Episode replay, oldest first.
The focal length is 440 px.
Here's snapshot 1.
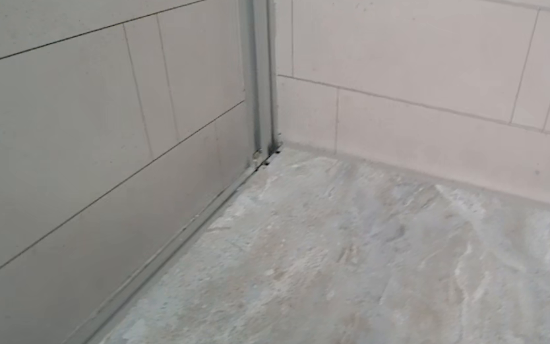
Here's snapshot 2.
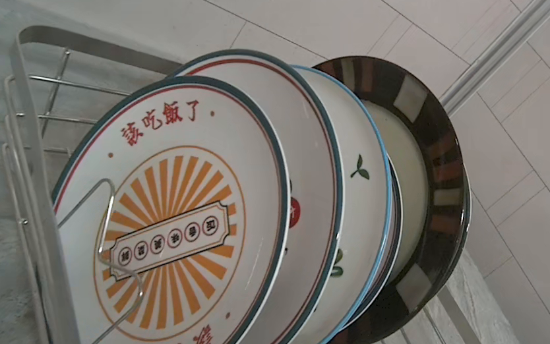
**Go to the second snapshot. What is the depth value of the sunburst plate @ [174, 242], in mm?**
295

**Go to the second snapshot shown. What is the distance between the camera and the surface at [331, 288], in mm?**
266

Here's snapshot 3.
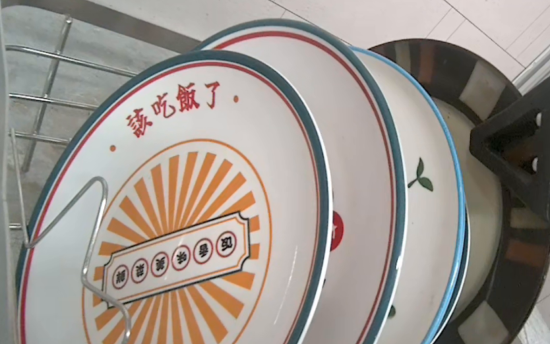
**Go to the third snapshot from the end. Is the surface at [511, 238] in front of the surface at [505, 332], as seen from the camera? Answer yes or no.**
No

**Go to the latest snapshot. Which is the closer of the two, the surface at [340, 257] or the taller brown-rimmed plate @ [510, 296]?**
surface at [340, 257]

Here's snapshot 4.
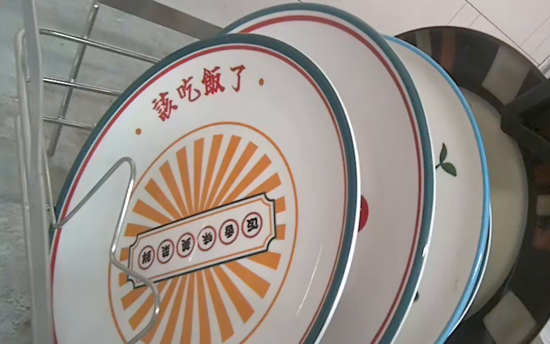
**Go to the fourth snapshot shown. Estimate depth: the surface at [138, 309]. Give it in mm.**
238

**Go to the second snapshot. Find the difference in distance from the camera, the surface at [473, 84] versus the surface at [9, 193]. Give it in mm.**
453

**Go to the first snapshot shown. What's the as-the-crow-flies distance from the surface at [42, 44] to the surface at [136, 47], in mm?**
80

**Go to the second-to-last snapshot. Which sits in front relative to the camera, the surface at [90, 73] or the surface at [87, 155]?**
surface at [87, 155]

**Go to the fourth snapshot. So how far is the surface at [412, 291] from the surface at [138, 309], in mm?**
138

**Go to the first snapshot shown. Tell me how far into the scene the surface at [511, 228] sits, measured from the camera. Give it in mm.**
414

